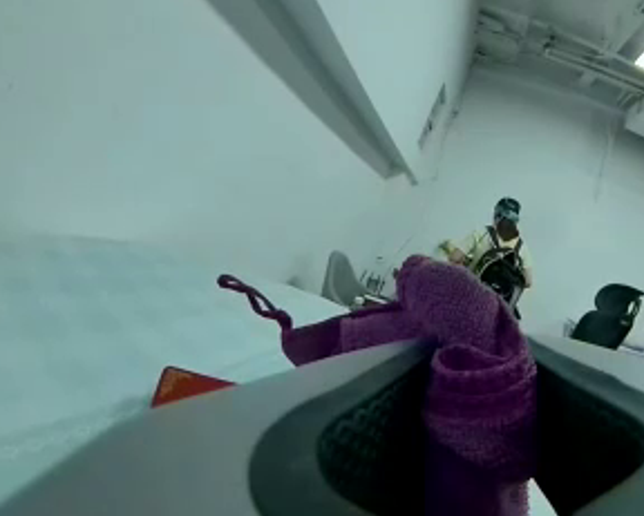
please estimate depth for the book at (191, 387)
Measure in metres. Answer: 0.414 metres
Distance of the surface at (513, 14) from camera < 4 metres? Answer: yes
